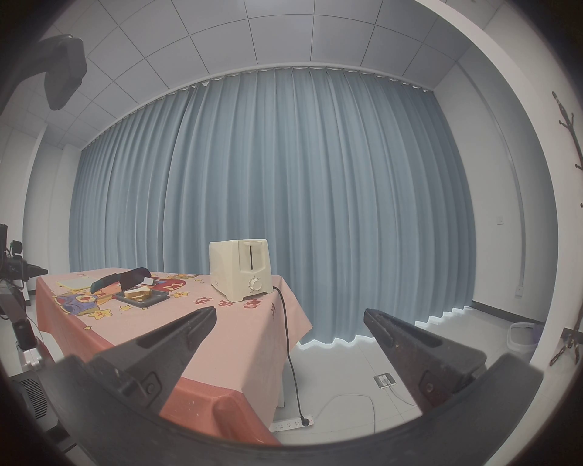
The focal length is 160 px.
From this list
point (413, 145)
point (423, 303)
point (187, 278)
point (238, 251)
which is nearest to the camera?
point (238, 251)

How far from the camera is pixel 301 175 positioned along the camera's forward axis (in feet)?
3.951

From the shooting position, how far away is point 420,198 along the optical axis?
3.772 feet

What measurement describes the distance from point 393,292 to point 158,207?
2185 mm

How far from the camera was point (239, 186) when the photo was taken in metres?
1.229

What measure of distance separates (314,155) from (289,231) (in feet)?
2.139

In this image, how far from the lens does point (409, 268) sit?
1.128 m

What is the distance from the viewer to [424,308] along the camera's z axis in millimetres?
1078

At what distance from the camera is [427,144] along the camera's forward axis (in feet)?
3.839

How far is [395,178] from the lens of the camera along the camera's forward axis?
46.36 inches

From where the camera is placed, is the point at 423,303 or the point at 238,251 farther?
the point at 423,303

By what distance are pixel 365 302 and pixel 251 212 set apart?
1141mm

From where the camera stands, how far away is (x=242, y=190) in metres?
1.217

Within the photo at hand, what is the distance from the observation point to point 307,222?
1.205 meters

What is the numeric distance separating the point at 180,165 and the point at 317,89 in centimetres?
153.5

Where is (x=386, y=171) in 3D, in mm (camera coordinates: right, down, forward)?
(801, -522, 1185)

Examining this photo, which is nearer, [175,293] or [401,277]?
[175,293]

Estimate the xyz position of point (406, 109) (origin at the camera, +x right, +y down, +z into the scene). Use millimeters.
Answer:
(1236, -1348, 1214)

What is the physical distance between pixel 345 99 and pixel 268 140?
2.929 ft

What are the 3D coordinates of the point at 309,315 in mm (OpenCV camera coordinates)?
(132, 642, 1161)

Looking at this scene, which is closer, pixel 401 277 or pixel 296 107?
pixel 401 277

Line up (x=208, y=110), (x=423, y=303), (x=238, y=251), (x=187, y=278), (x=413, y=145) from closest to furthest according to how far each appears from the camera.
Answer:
1. (x=238, y=251)
2. (x=187, y=278)
3. (x=423, y=303)
4. (x=413, y=145)
5. (x=208, y=110)

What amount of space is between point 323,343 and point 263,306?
112.2cm
